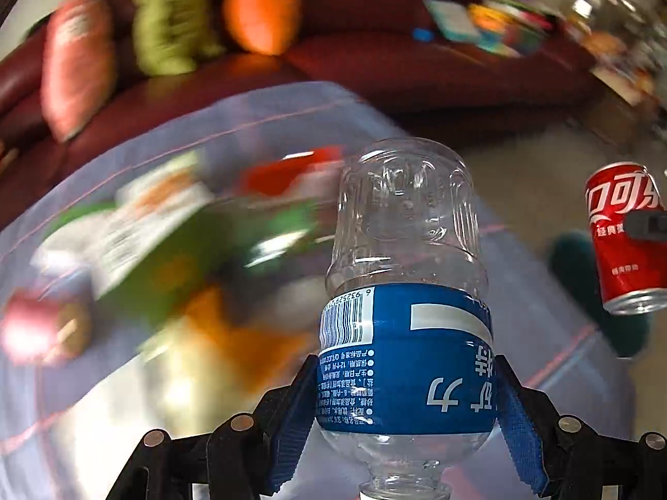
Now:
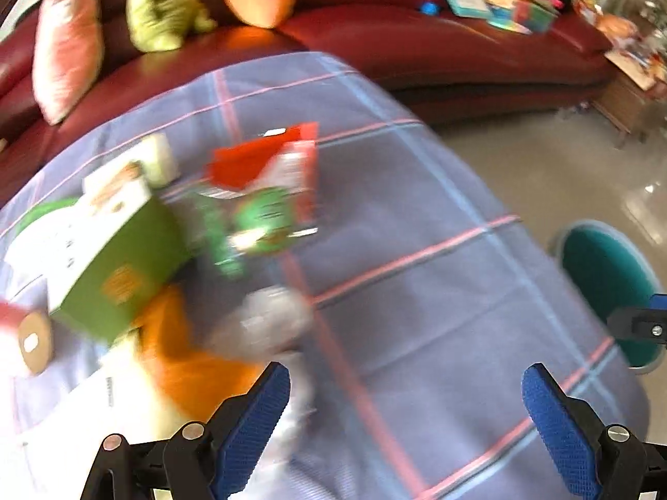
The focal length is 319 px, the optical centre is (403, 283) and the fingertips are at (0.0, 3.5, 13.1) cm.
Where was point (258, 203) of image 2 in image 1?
[294, 211]
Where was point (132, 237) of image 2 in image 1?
[187, 232]
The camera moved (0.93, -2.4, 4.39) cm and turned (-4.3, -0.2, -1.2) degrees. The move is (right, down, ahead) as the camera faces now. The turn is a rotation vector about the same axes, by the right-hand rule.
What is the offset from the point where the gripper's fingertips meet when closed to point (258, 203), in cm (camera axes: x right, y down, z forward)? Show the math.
Match in image 1: (294, 211)
Lens distortion: too large to triangulate
Depth by eye: about 17.6 cm
Right of the camera: about -8.8 cm
Down from the camera: about -4.9 cm
Offset = (right, down, depth) - fingertips = (-8.8, -4.9, 17.6) - (0.0, 3.5, 13.1) = (-8.8, -8.4, 4.5) cm
Is that point where the fingertips would close? no
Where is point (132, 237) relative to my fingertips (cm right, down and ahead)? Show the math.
Match in image 1: (187, 232)
Lens distortion: too large to triangulate
Depth by eye: about 13.1 cm
Right of the camera: about -15.5 cm
Down from the camera: about -2.7 cm
Offset = (right, down, depth) - fingertips = (-15.5, -2.7, 13.1) - (0.0, 3.5, 13.1) = (-15.5, -6.2, 0.0) cm
Is that point where the fingertips would close? no
